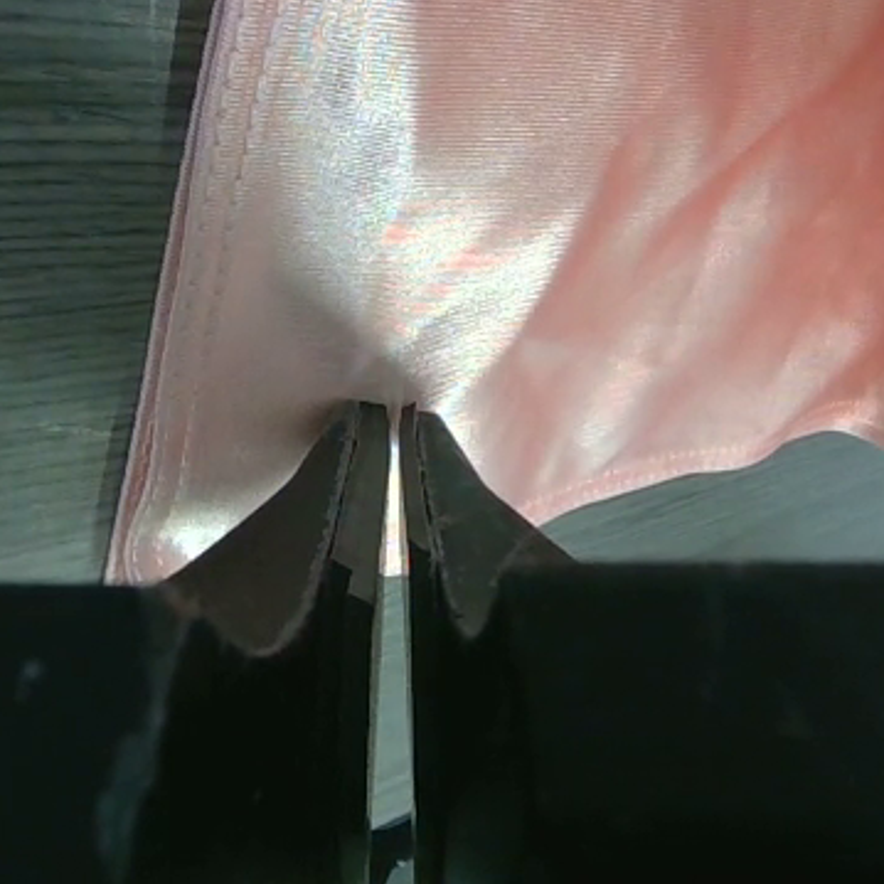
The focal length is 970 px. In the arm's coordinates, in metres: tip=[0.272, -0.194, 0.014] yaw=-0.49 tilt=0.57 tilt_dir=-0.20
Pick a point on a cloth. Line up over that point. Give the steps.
Cloth: pixel (693, 92)
Spot straight below the gripper: (372, 408)
Offset right in the picture ~ 0.057 m
Offset up in the picture ~ 0.040 m
Picture right, in the arm's axes = (cos(yaw), sin(yaw)) = (cos(-0.49), sin(-0.49)) = (0.882, -0.471)
Picture up, in the arm's axes = (-sin(yaw), cos(yaw)) = (0.471, 0.882)
Move = offset right * picture right + offset up * picture up = 0.057 * (0.882, -0.471) + 0.040 * (0.471, 0.882) = (0.069, 0.008) m
Goal = tip + move = (0.272, -0.194) + (0.069, 0.008) = (0.341, -0.186) m
Distance to move = sqrt(0.069**2 + 0.008**2) = 0.069 m
Lined up before the move (within 0.02 m)? 0.069 >= 0.02, so no
